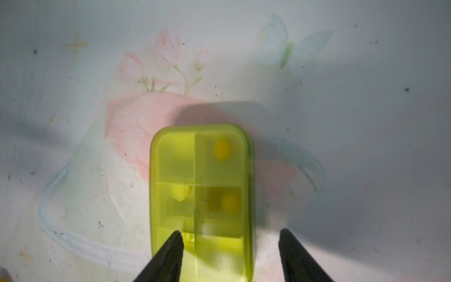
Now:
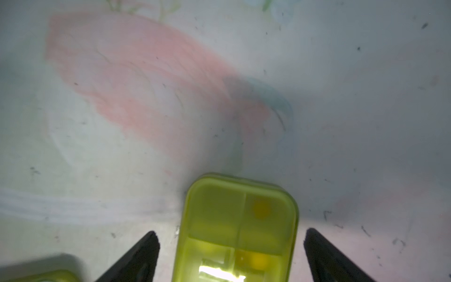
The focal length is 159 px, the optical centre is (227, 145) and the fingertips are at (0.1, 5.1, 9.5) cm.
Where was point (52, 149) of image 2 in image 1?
[111, 207]
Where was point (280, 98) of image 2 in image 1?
[307, 157]
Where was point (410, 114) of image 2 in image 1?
out of view
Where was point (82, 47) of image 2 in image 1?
[128, 125]
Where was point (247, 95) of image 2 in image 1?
[270, 154]
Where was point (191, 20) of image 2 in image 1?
[211, 89]
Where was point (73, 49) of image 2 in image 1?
[123, 126]
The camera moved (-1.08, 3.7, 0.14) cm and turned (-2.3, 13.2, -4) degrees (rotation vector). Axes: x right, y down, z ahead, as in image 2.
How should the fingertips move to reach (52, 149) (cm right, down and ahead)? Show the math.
In image 1: (111, 207)
Lens distortion: small, but non-square pixels can throw off triangulation
Estimated depth ≈ 11.9 cm
Right of the camera = (x - centre x) * depth / focal length = (52 - 227) * 11.9 / 159 = -13.1 cm
Down from the camera = (y - centre y) * depth / focal length = (149 - 145) * 11.9 / 159 = 0.3 cm
Offset = (right, down, depth) - fingertips = (-13.1, 0.3, 11.9) - (0.1, 5.1, 9.5) = (-13.2, -4.8, 2.4) cm
Between the fingers? no
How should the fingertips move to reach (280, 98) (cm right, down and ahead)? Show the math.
In image 1: (307, 157)
Lens distortion: small
Without the rotation = (307, 157) rotated by (2.3, -13.2, 4) degrees = (264, 154)
Disparity in y = 154 - 98 = 56 px
Pixels from centre = 154 - 145 = 9 px
Depth = (focal length * move down - pixels from centre * move ahead) / disparity = (159 * 3.7 - 9 * 0.14) / 56 = (588.3 - 1.26) / 56 = 587.04 / 56 = 10.5 cm
Right of the camera ≈ 3.5 cm
Down from the camera ≈ -2.9 cm
Offset = (right, down, depth) - fingertips = (3.5, -2.9, 10.5) - (0.1, 5.1, 9.5) = (3.4, -8.0, 1.0) cm
Between the fingers? no
